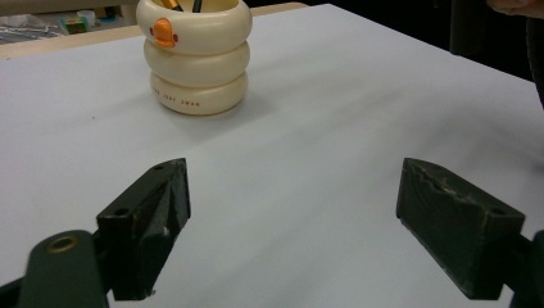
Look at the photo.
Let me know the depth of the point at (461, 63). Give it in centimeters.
46.3
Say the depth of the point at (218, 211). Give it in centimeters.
20.8
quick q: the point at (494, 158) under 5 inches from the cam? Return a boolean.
false
